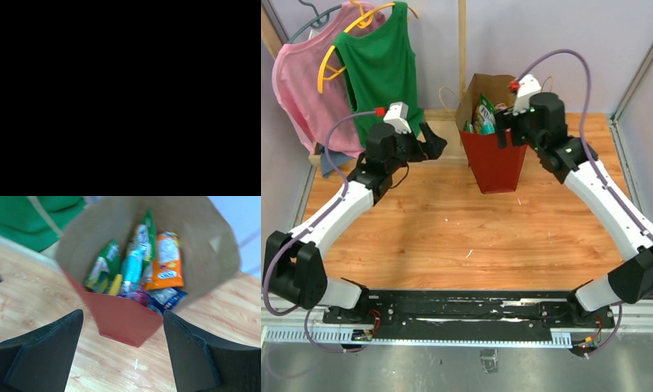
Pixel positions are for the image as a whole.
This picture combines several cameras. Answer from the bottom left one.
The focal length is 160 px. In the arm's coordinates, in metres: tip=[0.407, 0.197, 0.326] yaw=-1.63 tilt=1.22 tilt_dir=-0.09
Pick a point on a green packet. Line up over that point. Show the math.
Green packet: at (102, 265)
Spot straight below the gripper: (118, 336)
Gap right in the image ≈ -0.039 m
Gap up in the image ≈ 0.141 m
Image right, in the arm's axes = (cos(yaw), sin(yaw)) = (cos(-1.63), sin(-1.63)) = (-0.059, -0.998)
Image up, in the arm's axes = (-sin(yaw), cos(yaw)) = (0.998, -0.059)
Move = gap right * image right + gap up * image up = -0.039 * (-0.059, -0.998) + 0.141 * (0.998, -0.059) = (0.143, 0.031) m
Target = tip + move = (0.407, 0.197) + (0.143, 0.031) = (0.550, 0.228) m
Length of the move = sqrt(0.143^2 + 0.031^2) = 0.146 m
Lined up to begin with (within 0.02 m)? 0.146 >= 0.02, so no
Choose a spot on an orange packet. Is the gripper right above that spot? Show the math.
Orange packet: at (167, 263)
Spot straight below the gripper: (118, 336)
Gap right in the image ≈ 0.114 m
Gap up in the image ≈ 0.169 m
Image right, in the arm's axes = (cos(yaw), sin(yaw)) = (cos(-1.63), sin(-1.63)) = (-0.059, -0.998)
Image up, in the arm's axes = (-sin(yaw), cos(yaw)) = (0.998, -0.059)
Move = gap right * image right + gap up * image up = 0.114 * (-0.059, -0.998) + 0.169 * (0.998, -0.059) = (0.162, -0.124) m
Target = tip + move = (0.407, 0.197) + (0.162, -0.124) = (0.569, 0.073) m
Length of the move = sqrt(0.162^2 + (-0.124)^2) = 0.204 m
Lined up (within 0.02 m)? 0.204 >= 0.02, so no
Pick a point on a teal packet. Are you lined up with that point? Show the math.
Teal packet: at (132, 269)
Spot straight below the gripper: (118, 336)
Gap right in the image ≈ 0.025 m
Gap up in the image ≈ 0.131 m
Image right, in the arm's axes = (cos(yaw), sin(yaw)) = (cos(-1.63), sin(-1.63)) = (-0.059, -0.998)
Image up, in the arm's axes = (-sin(yaw), cos(yaw)) = (0.998, -0.059)
Move = gap right * image right + gap up * image up = 0.025 * (-0.059, -0.998) + 0.131 * (0.998, -0.059) = (0.129, -0.033) m
Target = tip + move = (0.407, 0.197) + (0.129, -0.033) = (0.536, 0.164) m
Length of the move = sqrt(0.129^2 + (-0.033)^2) = 0.133 m
Lined up (within 0.02 m)? 0.133 >= 0.02, so no
